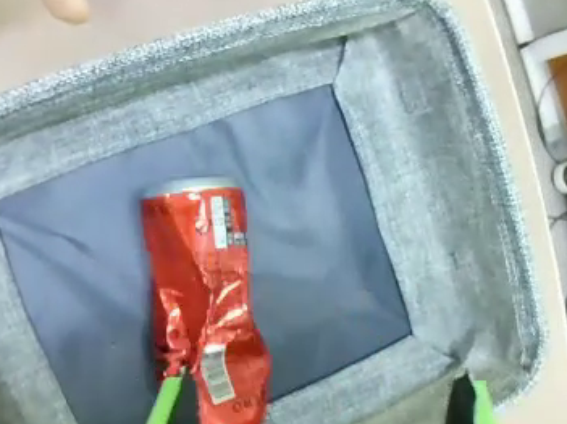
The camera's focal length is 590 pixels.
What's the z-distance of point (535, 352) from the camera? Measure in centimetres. 29.1cm
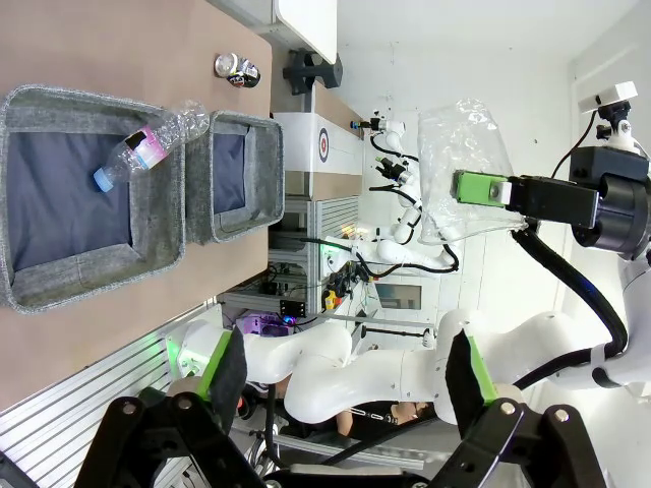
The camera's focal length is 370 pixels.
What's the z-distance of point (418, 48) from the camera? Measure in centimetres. 296.3cm
